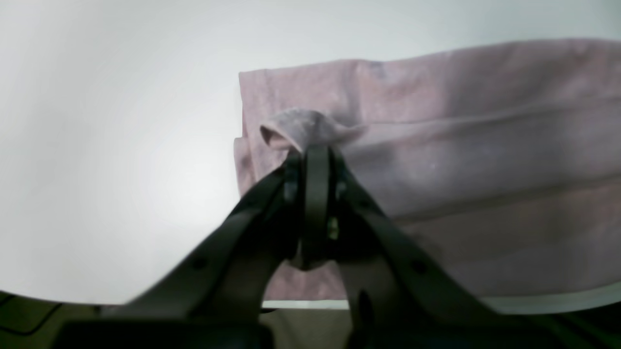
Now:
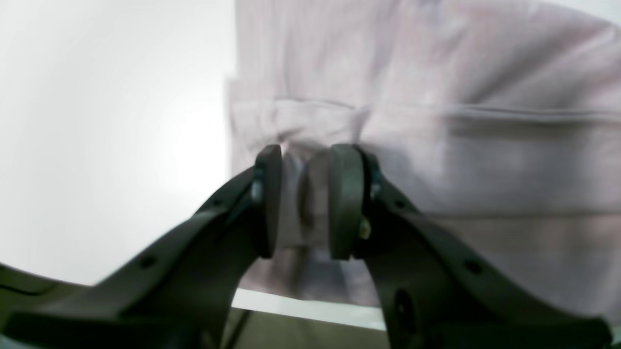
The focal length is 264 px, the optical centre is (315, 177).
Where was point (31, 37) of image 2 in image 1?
[14, 94]
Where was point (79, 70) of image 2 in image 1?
[59, 120]
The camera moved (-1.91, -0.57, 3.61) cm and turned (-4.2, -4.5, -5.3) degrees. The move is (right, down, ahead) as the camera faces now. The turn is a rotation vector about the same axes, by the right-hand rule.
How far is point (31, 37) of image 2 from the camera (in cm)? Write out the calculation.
In image 1: (14, 94)
Lens distortion: too large to triangulate
Estimated depth ~ 15.2 cm
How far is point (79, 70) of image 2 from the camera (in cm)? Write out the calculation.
In image 1: (59, 120)
Lens distortion: small
Without the rotation = (59, 120) rotated by (4.2, 4.5, 5.3) degrees = (98, 82)
Disparity in x = 98 - 79 = 19 px
Pixels from centre = 98 - 315 = -217 px
Depth = (focal length * move right - pixels from centre * move ahead) / disparity = (264 * (-1.91) - (-217) * 3.61) / 19 = (-504.24 - (-783.37)) / 19 = 279.13 / 19 = 14.7 cm
